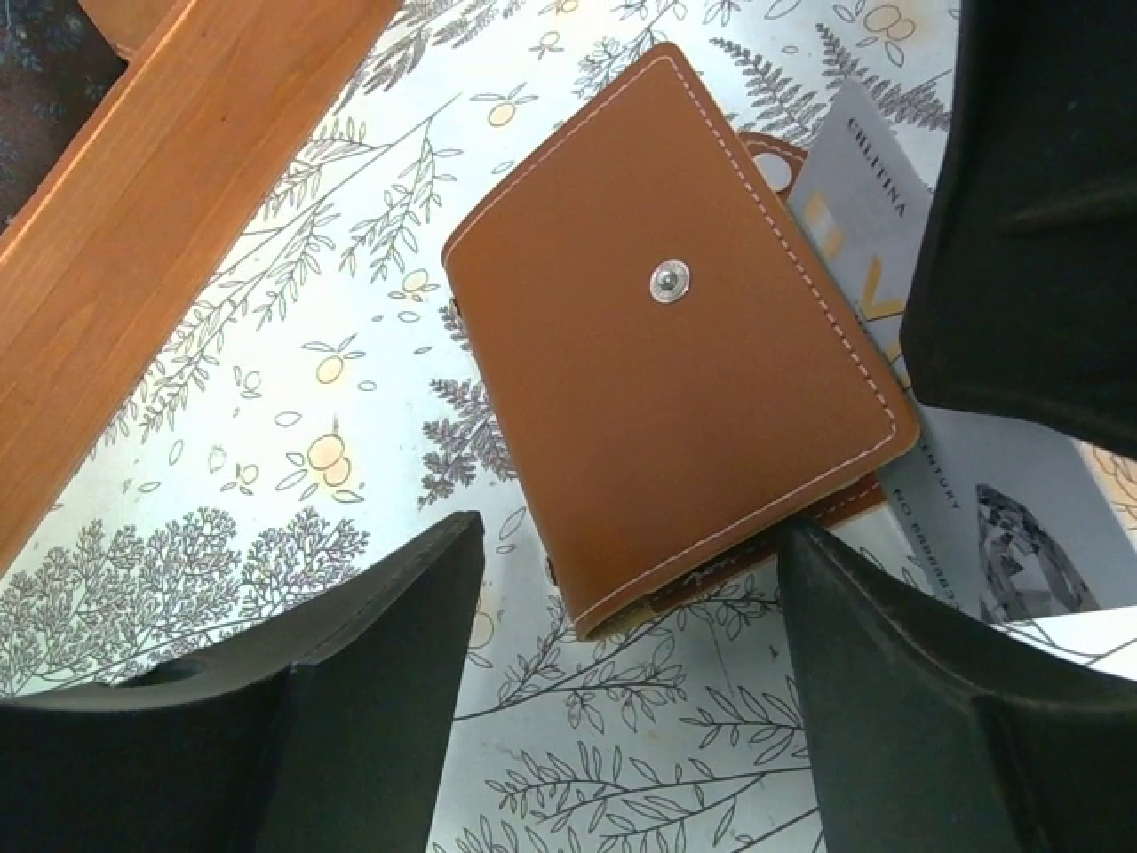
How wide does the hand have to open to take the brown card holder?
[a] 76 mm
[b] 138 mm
[a] 76 mm
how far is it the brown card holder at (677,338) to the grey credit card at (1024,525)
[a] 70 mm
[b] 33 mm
[a] 70 mm
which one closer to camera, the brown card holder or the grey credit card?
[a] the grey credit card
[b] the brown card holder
[a] the grey credit card
